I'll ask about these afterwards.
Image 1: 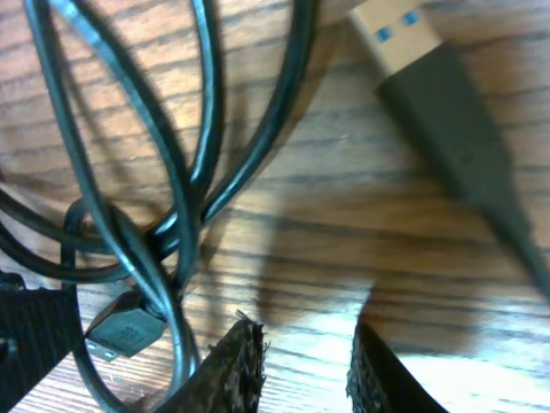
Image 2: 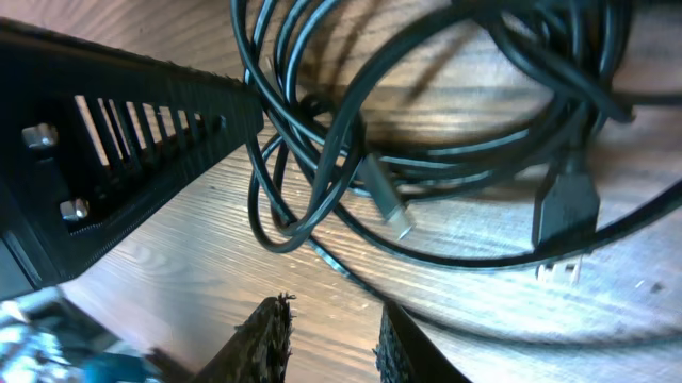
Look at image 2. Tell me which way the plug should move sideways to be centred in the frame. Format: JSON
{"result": "left"}

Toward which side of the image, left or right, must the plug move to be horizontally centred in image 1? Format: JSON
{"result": "right"}

